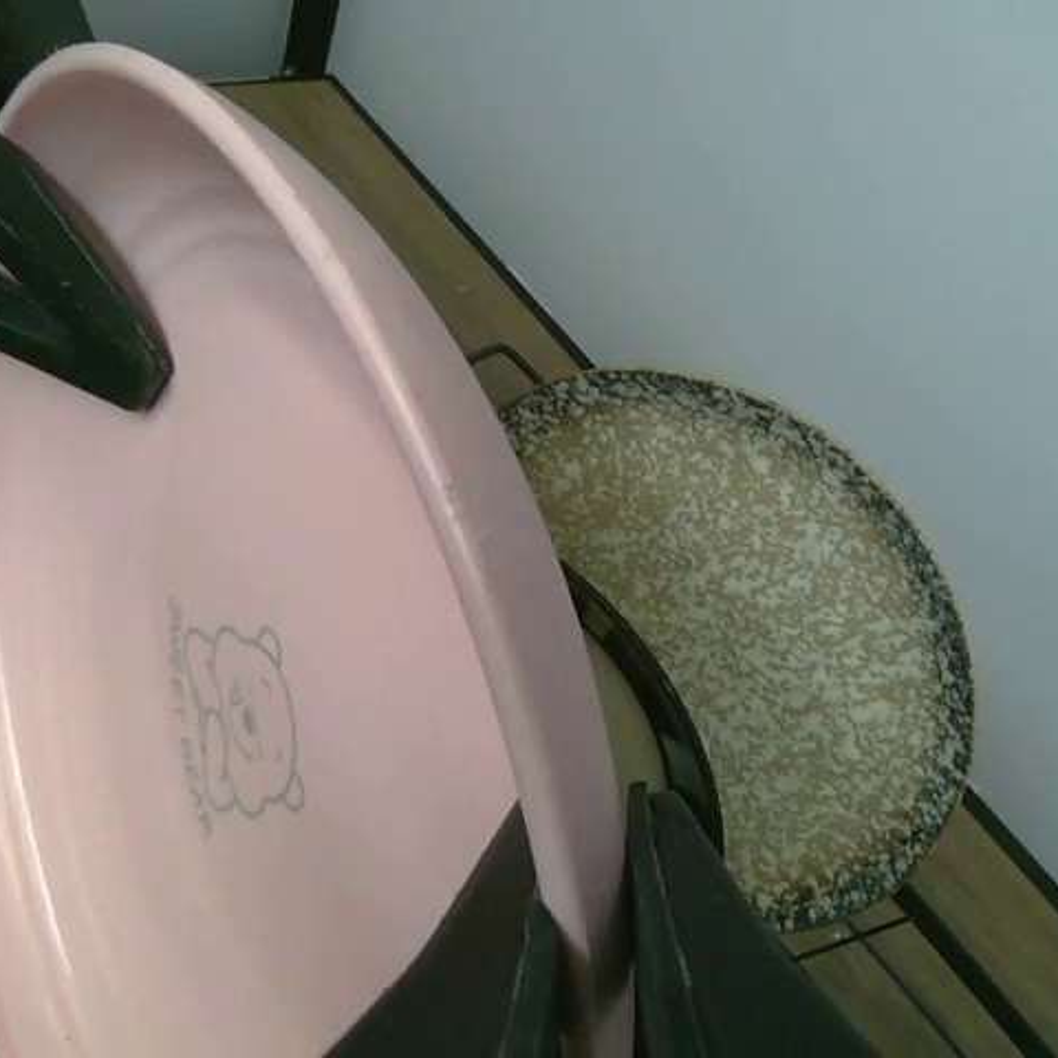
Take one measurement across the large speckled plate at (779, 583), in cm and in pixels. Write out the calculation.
True span ≈ 22.9 cm
Opposite edges: (646, 370), (914, 864)
Span in the image = sqrt((914 - 646)^2 + (864 - 370)^2) = 562 px
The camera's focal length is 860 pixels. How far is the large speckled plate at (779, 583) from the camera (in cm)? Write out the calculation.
Distance = focal length * true span / span in the image = 860 * 22.9 / 562 = 35.0 cm
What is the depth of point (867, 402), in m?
0.59
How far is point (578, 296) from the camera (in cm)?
72.2
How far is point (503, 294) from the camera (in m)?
0.73
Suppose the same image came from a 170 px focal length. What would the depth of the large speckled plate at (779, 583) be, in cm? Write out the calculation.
Distance = focal length * true span / span in the image = 170 * 22.9 / 562 = 6.9 cm
